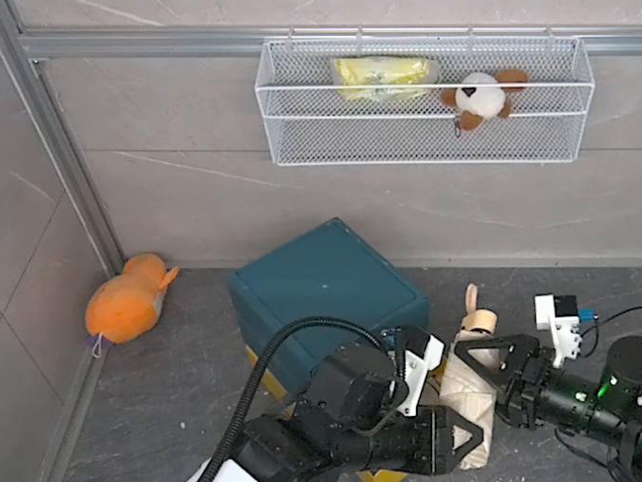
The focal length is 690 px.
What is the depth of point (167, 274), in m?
1.147
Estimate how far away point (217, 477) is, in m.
0.524
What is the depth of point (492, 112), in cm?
87.3
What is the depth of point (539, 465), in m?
0.984
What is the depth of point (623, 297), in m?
1.192
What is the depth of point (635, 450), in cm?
65.4
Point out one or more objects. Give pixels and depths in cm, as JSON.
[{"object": "orange plush toy", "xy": [122, 310], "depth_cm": 107.6}, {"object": "yellow packet in basket", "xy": [379, 81], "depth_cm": 85.3}, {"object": "brown white plush dog", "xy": [476, 98], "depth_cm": 86.8}]
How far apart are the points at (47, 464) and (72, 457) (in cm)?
5.7
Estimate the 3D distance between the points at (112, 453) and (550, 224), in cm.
80.3
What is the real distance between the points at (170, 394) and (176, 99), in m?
0.447
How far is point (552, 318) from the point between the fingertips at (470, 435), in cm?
15.6
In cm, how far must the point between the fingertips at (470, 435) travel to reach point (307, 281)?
30.8
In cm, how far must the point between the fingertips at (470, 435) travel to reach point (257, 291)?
34.4
